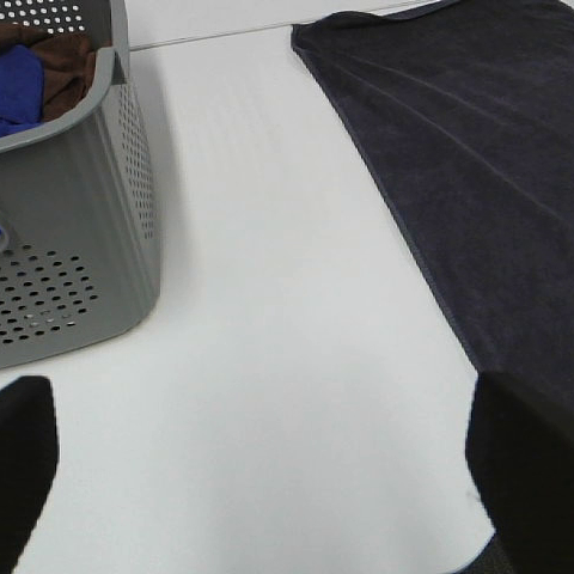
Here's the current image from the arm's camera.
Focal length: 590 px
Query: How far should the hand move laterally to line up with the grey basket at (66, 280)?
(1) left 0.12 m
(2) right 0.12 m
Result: (1) left 0.12 m
